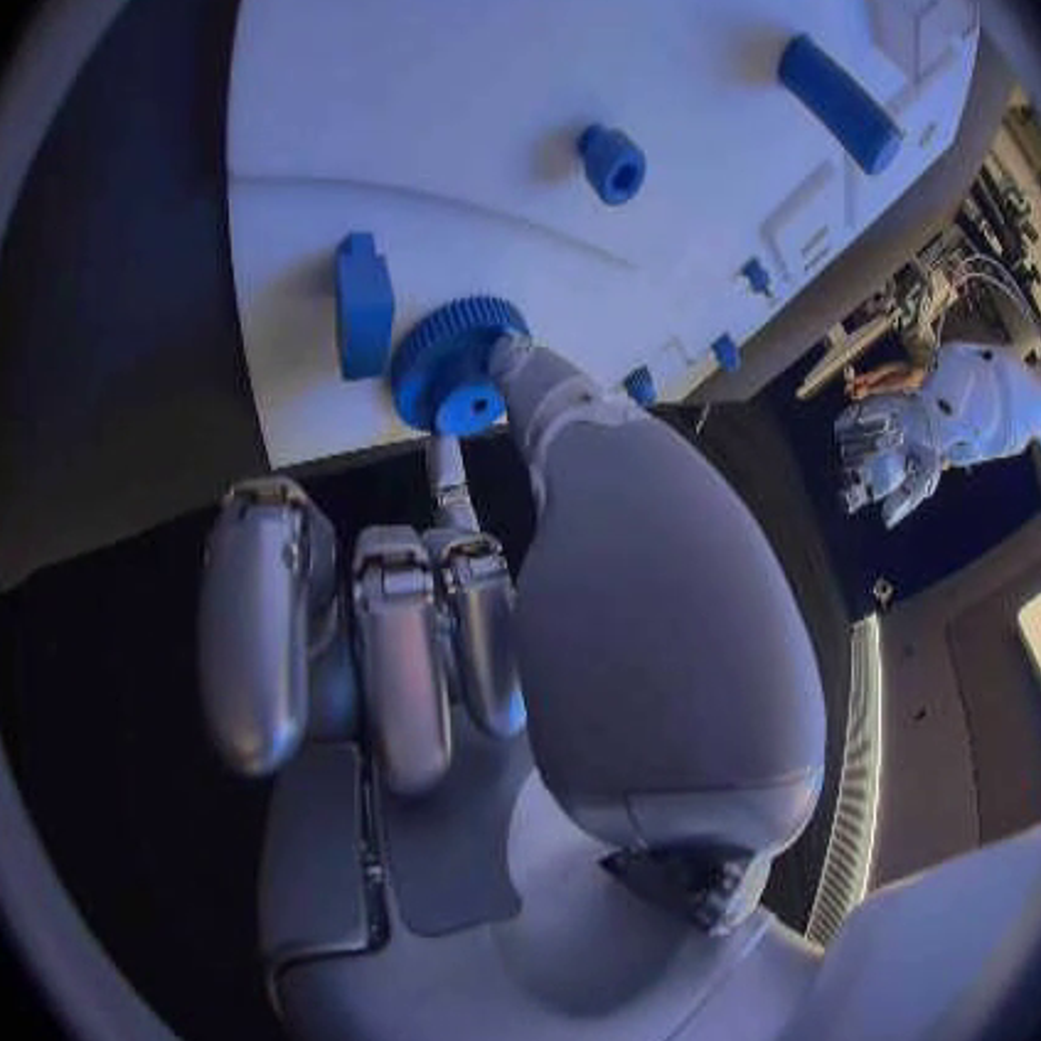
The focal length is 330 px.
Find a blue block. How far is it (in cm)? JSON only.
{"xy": [365, 306], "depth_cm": 6.1}
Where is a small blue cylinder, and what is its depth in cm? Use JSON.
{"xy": [609, 163], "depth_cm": 5.6}
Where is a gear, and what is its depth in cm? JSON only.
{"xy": [461, 362], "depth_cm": 11.9}
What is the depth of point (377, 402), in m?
0.13
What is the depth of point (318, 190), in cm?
5.4
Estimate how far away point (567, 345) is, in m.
0.17
